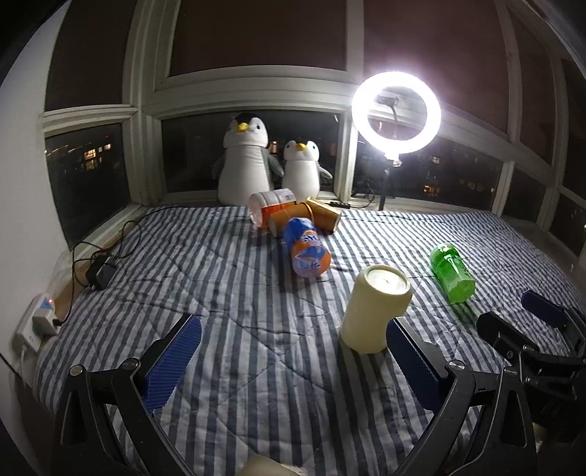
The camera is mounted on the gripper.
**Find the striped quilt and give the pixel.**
(238,293)

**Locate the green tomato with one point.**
not found

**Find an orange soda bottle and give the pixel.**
(307,249)

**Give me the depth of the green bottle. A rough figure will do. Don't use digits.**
three hundred thirty-six millimetres

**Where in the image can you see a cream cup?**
(375,309)

